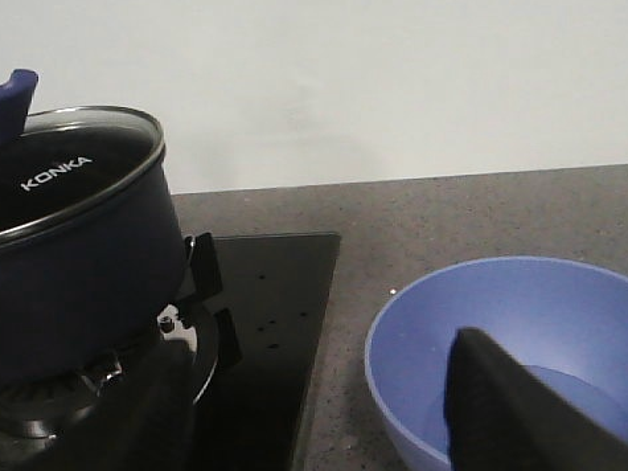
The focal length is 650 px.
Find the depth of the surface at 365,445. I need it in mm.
354 millimetres
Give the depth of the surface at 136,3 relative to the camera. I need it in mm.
555 millimetres
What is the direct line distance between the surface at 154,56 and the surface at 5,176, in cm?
28.6 centimetres
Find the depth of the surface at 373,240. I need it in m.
0.529 metres
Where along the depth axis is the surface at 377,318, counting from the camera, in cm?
32.6 centimetres
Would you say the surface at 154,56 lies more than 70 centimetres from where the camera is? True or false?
False
